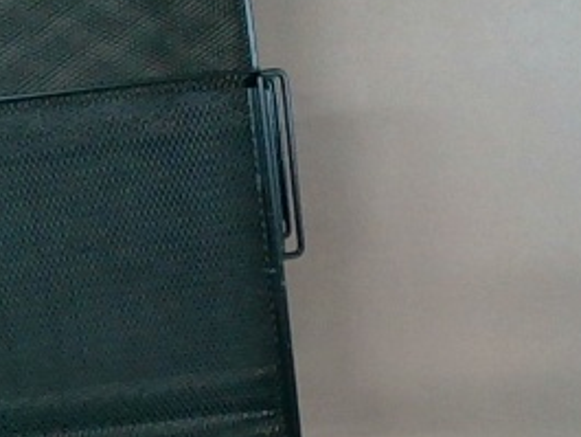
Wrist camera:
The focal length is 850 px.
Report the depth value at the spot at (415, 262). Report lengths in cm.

Looks like 55.9 cm.

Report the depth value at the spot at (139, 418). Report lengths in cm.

Looks like 53.1 cm.

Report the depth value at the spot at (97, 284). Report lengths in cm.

Looks like 53.4 cm.

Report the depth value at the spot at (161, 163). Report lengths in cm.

Looks like 52.7 cm.

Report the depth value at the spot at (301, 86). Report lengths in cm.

Looks like 53.8 cm.

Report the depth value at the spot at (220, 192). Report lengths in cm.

Looks like 53.2 cm.

